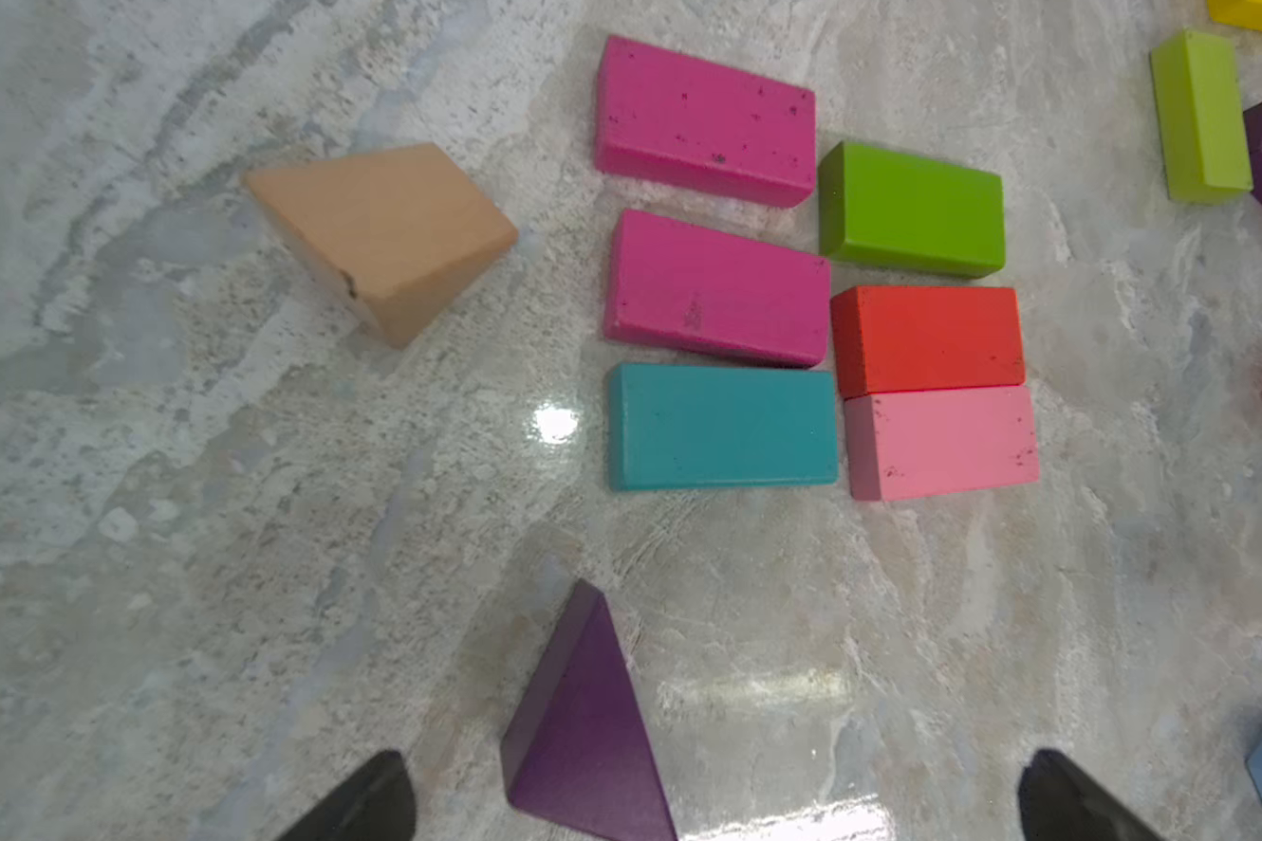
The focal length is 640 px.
Measure the width of the green brick at (915,211) from the image. Use centimetres. Answer: Just about 3.3 cm.
Longest visible extent of the teal matte brick at (699,425) (centimetres)? Answer: It measures roughly 6.2 cm.
camera to the green brick at (915,211) distance pls
Use centimetres. Answer: Approximately 19.3 cm.
hey which is further back, the teal matte brick at (699,425) or the tan block at (389,224) Answer: The teal matte brick is the more distant one.
I'd like to know the distance between the tan block at (389,224) and the green brick at (915,211). Use centimetres. Answer: approx 14.3 cm
